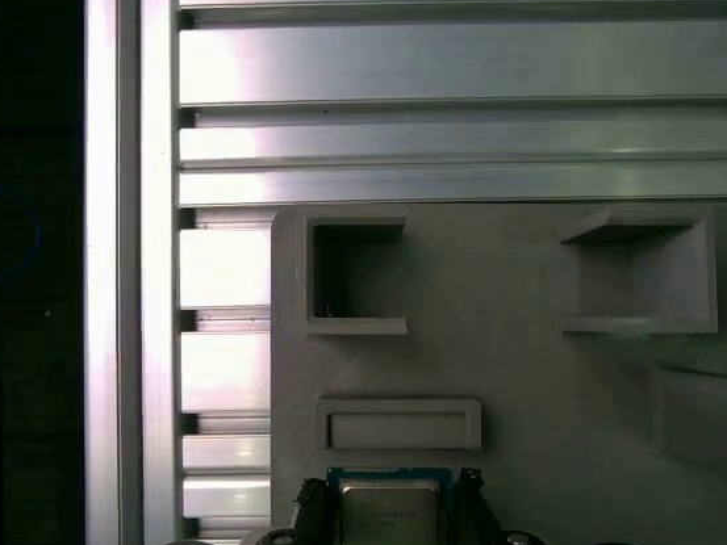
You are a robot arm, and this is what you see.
Query: How far off is the point at (49,435) from whoever took this picture? (in centimetres) Leave out the unit.
Result: 102.4
Query: How far apart, point to point, are the tray at (530,407) and the cpu at (388,539)? (in centimetres) Leave out the unit.
Result: 7.5
Query: The tray at (530,407) is how far from the camera? (in centimetres) Leave out the unit.
Result: 19.1
